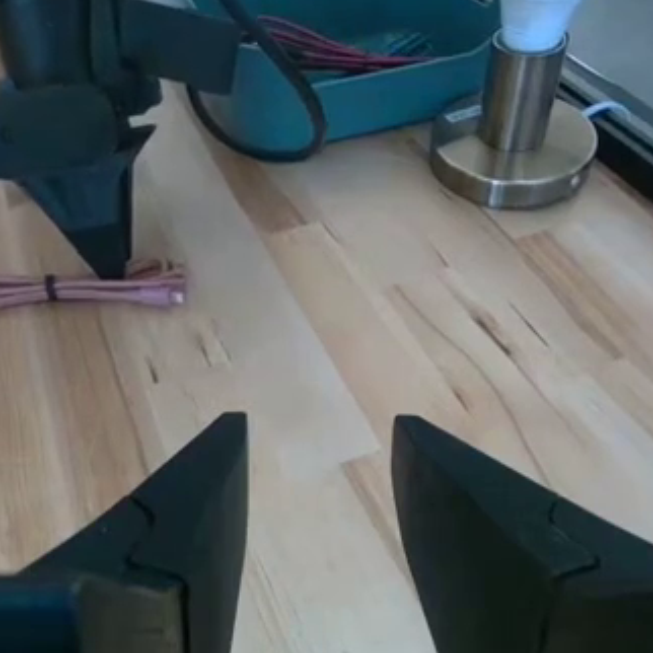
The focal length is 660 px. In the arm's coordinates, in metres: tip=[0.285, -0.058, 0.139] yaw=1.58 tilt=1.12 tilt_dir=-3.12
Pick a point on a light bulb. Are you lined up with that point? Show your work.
Light bulb: at (538, 7)
Where the gripper would land if it went straight down: below the picture
Error right in the picture ≈ 0.125 m
Error up in the picture ≈ 0.278 m
Picture right, in the arm's axes = (cos(yaw), sin(yaw)) = (cos(1.58), sin(1.58)) = (-0.009, 1.000)
Picture up, in the arm's axes = (-sin(yaw), cos(yaw)) = (-1.000, -0.009)
Move = error right · picture right + error up · picture up = 0.125 · (-0.009, 1.000) + 0.278 · (-1.000, -0.009) = (-0.279, 0.122) m
Goal = tip + move = (0.285, -0.058) + (-0.279, 0.122) = (0.006, 0.064) m
Length of the move = √((-0.279)² + 0.122²) = 0.305 m
Lined up (within 0.02 m)? 0.305 ≥ 0.02, so no
